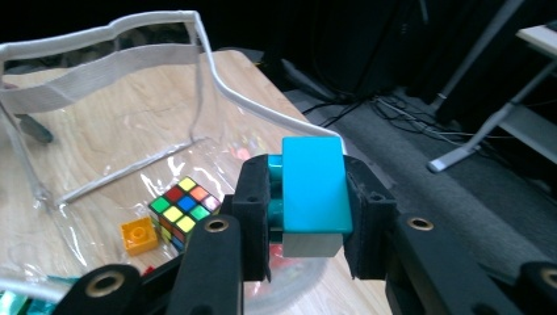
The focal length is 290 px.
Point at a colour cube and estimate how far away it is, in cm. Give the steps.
Location: (187, 204)
Edge pixels: (160, 233), (202, 187)
Span in the image = √((202 − 160)² + (233 − 187)²) = 62 px
Physical span ≈ 6.7 cm
Distance from the camera = focal length × physical span / span in the image = 290 × 6.7 / 62 = 31.3 cm
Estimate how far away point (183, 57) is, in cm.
31.9
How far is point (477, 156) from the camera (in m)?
1.77
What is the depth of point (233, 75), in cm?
59.2
